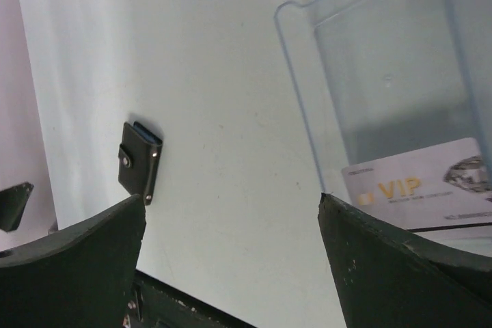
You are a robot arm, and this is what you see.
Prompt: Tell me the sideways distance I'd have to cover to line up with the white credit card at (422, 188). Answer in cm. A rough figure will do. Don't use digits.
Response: Thirteen centimetres to the right.

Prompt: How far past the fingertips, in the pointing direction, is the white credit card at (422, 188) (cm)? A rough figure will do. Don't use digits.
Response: Three centimetres.

